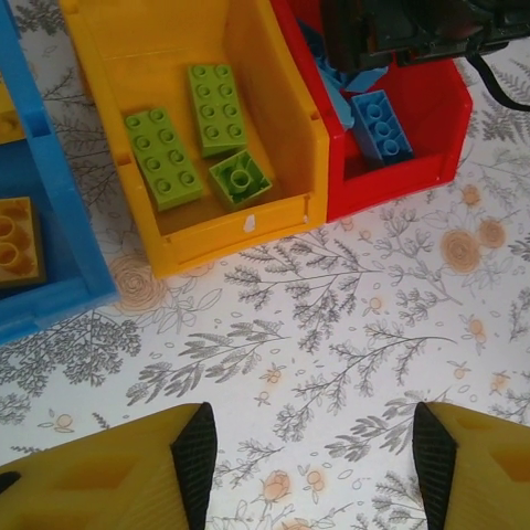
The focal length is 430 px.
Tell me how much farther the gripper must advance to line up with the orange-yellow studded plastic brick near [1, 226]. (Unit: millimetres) The orange-yellow studded plastic brick near [1, 226]: 157 mm.
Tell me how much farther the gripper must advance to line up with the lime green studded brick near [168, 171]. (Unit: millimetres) The lime green studded brick near [168, 171]: 211 mm.
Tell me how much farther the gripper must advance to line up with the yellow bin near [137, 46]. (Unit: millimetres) The yellow bin near [137, 46]: 274 mm.
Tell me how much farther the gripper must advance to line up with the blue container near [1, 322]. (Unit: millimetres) The blue container near [1, 322]: 103 mm.
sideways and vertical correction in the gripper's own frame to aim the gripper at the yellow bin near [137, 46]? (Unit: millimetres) To center the yellow bin near [137, 46] on the tool axis, the gripper moves 124 mm left and 80 mm up.
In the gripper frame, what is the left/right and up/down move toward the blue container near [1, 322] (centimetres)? To line the gripper up with the blue container near [1, 322] in its own frame, it should move 14.9 cm left and 4.3 cm down.
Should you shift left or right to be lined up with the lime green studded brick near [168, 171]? It's left for the lime green studded brick near [168, 171].
